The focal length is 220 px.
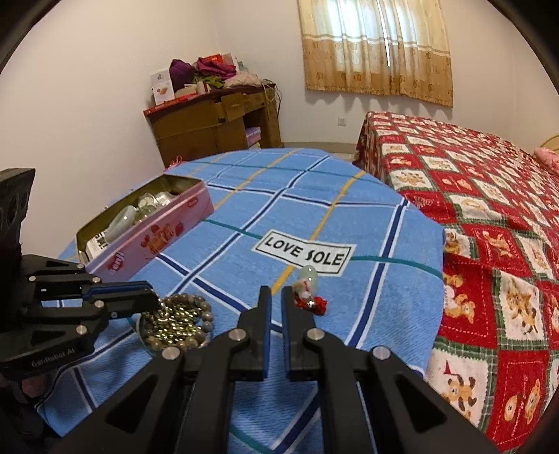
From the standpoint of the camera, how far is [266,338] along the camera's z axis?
81 mm

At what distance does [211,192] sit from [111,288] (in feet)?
0.800

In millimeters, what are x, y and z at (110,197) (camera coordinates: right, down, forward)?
(-1011, -255, 1041)

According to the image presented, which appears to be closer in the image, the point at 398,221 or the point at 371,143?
the point at 398,221

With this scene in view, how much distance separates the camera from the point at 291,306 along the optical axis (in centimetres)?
10.0

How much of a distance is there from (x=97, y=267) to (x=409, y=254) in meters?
0.298

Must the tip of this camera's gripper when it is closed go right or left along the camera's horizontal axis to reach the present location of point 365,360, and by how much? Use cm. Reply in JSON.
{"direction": "right", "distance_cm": 3.5}

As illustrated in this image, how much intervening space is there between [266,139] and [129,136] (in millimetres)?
1253

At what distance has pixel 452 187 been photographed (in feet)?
0.863

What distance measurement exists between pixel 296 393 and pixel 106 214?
368mm

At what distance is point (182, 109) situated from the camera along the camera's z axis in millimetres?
1080

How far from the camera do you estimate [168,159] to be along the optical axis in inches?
54.31

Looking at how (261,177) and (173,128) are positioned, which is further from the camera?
(173,128)

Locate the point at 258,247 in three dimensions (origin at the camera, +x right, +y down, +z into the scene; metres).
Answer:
(-0.015, 0.009, 0.219)

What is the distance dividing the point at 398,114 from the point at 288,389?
52.59 inches

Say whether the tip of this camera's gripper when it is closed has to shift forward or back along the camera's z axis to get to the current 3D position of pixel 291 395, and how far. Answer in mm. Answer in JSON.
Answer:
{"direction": "back", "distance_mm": 35}

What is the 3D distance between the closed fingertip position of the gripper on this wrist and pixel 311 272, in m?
0.045

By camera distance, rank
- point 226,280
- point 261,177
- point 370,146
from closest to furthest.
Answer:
point 226,280 < point 261,177 < point 370,146

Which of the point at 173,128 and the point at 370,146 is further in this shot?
the point at 173,128

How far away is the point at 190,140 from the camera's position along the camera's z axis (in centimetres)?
122.7

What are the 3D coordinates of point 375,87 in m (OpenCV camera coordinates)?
(0.951, -1.397, 1.443)

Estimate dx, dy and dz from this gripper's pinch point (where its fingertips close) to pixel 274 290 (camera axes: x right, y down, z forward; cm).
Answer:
(0.0, 0.6, 4.4)

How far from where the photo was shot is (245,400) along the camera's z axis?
97mm

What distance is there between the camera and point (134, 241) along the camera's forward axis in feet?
0.679

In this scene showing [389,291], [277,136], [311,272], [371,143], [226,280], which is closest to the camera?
[389,291]

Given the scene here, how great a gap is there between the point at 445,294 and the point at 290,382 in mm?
153

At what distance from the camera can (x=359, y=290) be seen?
0.469 ft
